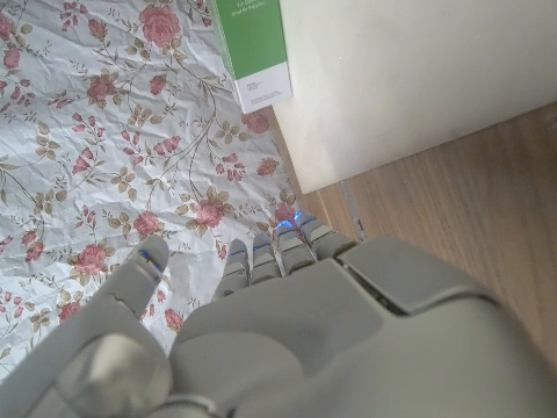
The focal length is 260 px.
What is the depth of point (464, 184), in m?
0.127
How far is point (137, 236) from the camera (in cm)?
48.8
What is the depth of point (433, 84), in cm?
12.1
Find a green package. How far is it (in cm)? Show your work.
Location: (254, 47)
Edges: (227, 57), (284, 39)
Size in the image = √((284 − 227)² + (57 − 39)²) = 60 px
Real size ≈ 6.3 cm
Distance from the camera = focal length × real size / size in the image = 260 × 6.3 / 60 = 27.3 cm
